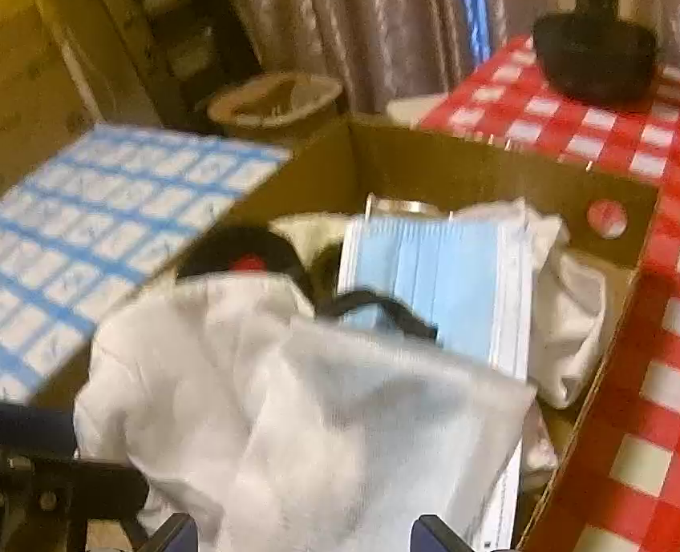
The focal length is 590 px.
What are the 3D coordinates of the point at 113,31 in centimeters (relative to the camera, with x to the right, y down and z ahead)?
(-70.6, -82.0, 173.9)

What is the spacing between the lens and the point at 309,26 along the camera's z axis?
1.903 m

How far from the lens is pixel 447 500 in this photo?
7.46 inches

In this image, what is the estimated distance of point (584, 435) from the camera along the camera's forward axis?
26.1cm

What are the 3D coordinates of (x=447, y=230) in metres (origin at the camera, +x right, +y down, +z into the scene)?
(0.050, -0.022, 0.281)

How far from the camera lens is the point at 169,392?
0.233 m

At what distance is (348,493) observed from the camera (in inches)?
7.97

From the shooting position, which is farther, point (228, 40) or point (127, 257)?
point (228, 40)

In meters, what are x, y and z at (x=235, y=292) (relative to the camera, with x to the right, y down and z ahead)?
(-0.046, 0.007, 0.265)

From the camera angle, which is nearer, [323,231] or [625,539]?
[625,539]

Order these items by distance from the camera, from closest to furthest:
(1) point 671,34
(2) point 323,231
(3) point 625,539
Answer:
(3) point 625,539 < (2) point 323,231 < (1) point 671,34

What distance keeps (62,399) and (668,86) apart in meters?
0.600

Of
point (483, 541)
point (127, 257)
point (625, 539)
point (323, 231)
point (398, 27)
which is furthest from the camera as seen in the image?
point (398, 27)

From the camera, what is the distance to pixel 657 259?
34.5 cm

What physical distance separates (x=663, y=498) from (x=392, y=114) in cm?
113.9

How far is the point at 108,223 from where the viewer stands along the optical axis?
1.042m

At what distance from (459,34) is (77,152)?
1051 mm

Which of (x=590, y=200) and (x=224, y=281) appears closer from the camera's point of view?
(x=224, y=281)

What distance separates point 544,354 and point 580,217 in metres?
0.116

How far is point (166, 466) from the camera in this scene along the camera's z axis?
21.6 cm

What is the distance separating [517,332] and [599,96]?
0.356 m

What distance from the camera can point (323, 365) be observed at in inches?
8.80

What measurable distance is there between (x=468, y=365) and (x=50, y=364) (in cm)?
73.0
